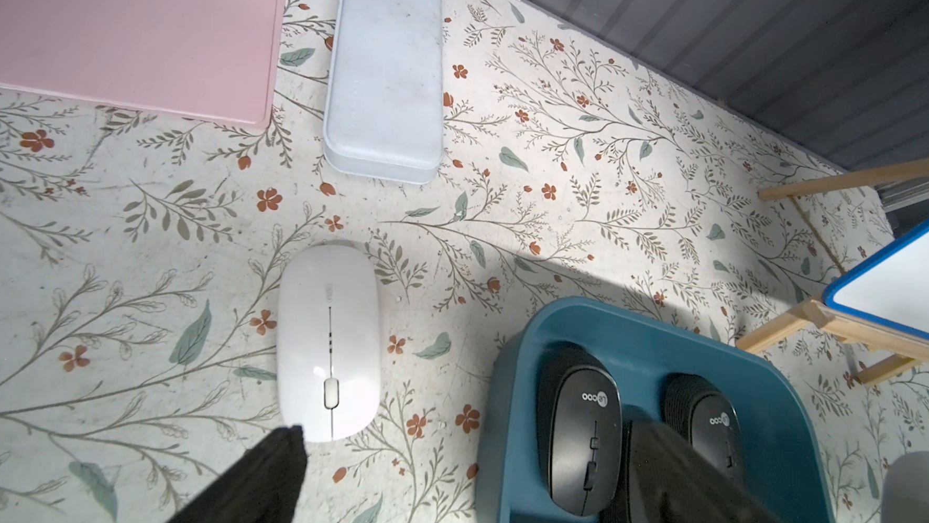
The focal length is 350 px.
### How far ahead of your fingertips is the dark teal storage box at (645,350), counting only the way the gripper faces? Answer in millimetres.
About 148 millimetres along the axis.

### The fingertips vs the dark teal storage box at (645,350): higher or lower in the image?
In the image, the fingertips appear lower than the dark teal storage box at (645,350).

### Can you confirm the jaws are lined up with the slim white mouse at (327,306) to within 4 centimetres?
no

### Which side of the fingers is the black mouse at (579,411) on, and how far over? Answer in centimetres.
About 7.7 centimetres to the right.

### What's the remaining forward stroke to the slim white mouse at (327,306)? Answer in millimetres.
106 millimetres ahead.

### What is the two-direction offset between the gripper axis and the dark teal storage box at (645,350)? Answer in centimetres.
It's 14.0 centimetres to the right and 10.5 centimetres down in the gripper's frame.

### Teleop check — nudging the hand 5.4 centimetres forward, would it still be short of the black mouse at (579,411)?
yes

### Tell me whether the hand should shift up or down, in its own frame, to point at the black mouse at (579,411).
For pointing at the black mouse at (579,411), the required vertical shift in the tool frame is down.

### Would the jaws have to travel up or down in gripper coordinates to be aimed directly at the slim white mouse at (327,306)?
To aim directly at the slim white mouse at (327,306), the end effector must shift, in its own frame, down.

